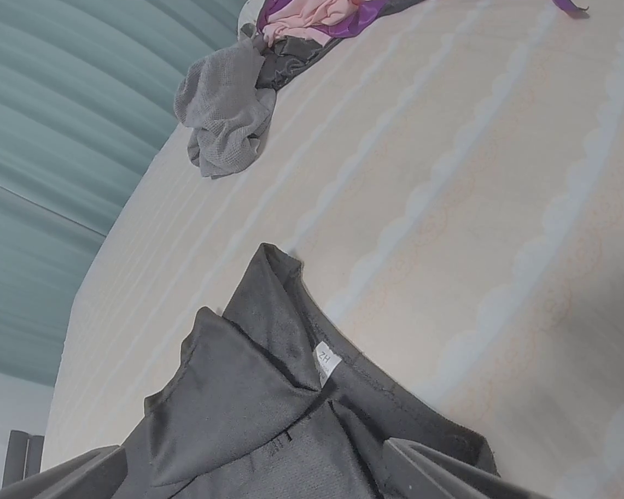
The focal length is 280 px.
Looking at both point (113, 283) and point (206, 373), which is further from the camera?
point (113, 283)

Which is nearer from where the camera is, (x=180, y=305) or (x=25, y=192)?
(x=180, y=305)

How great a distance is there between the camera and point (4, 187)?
3.274 ft

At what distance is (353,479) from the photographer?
0.347ft

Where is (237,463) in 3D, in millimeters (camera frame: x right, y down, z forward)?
(-44, 140, 148)

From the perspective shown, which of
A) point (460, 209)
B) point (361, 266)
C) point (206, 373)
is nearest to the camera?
point (460, 209)

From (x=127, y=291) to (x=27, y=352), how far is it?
7.088 feet

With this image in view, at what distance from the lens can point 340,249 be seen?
8.04 inches

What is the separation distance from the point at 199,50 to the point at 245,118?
1.348 metres

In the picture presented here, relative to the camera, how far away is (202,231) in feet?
1.191

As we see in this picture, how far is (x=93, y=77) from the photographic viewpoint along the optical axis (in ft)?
3.498

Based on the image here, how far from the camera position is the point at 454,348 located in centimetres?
12.8

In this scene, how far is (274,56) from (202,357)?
467 mm

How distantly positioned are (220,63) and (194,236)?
0.254 metres

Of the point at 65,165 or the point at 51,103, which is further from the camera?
the point at 65,165

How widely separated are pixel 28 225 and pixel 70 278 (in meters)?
0.443

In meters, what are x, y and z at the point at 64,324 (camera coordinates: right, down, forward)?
(-1.779, 0.476, 1.501)

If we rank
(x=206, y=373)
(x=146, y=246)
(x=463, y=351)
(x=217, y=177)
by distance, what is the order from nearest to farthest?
(x=463, y=351), (x=206, y=373), (x=217, y=177), (x=146, y=246)

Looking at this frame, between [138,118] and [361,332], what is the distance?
1.613 meters

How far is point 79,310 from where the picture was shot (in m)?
0.950

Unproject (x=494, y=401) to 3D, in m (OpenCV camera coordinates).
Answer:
(0.082, 0.060, 0.104)

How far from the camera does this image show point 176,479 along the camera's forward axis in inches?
6.22

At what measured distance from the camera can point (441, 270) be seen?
15.3 cm
